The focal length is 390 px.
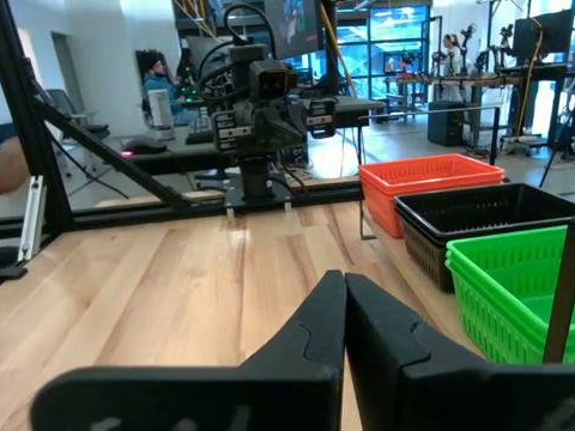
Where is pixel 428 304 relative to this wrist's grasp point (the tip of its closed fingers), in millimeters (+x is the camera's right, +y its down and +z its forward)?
(112, 62, 238)

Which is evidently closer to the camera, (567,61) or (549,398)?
(549,398)

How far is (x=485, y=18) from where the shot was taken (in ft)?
13.272

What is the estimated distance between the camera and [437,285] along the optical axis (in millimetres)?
346

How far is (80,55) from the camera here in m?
4.659

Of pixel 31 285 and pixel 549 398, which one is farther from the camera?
pixel 31 285

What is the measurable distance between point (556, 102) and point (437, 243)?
4.518 metres

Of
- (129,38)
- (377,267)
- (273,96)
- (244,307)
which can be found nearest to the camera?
(244,307)

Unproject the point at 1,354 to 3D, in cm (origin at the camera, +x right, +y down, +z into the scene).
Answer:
(-28.5, 14.0, 40.1)

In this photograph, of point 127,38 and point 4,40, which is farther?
point 127,38

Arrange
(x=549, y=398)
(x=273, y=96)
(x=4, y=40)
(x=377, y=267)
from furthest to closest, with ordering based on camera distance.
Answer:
(x=4, y=40), (x=273, y=96), (x=377, y=267), (x=549, y=398)

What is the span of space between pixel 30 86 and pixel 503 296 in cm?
73.7

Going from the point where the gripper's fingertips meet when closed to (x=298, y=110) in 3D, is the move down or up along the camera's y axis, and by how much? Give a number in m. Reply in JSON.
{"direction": "up", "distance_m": 0.166}

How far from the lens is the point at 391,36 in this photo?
441.8 centimetres

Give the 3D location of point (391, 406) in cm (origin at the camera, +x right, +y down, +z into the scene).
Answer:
(1.8, 3.3, 6.5)

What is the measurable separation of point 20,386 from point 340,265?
35.6 centimetres

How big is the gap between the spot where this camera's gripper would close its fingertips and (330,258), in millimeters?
429

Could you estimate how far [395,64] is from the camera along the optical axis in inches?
177.24

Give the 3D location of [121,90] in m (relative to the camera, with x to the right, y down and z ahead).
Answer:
(-1.991, -1.510, 4.797)

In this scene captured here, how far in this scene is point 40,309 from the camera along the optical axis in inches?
18.76

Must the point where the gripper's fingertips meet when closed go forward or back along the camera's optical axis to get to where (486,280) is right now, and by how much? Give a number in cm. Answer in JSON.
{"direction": "forward", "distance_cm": 12.5}

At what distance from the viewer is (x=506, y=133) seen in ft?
13.851

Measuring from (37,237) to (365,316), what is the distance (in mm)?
711

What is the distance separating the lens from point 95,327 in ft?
1.412

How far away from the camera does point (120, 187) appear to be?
0.879 metres

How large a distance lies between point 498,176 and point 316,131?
265 millimetres

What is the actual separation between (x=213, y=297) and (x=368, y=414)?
40.5 centimetres
